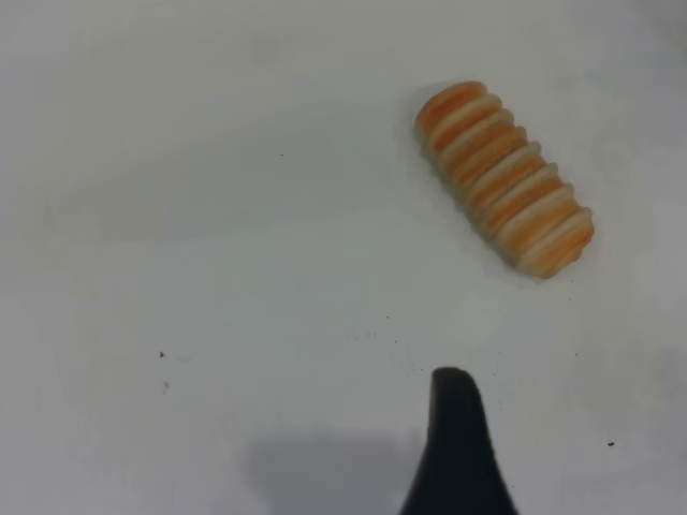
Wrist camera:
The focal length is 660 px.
**Measure the striped orange-cream bread roll for me, longest side. (Unit: millimeters)**
Roughly 146 millimeters at its longest.

**What width must the gripper clear to close on the striped orange-cream bread roll, in millimeters?**
It measures about 61 millimeters.

**I want to know how far the striped orange-cream bread roll is from the camera. (Unit: millimeters)**
Maybe 431 millimeters.

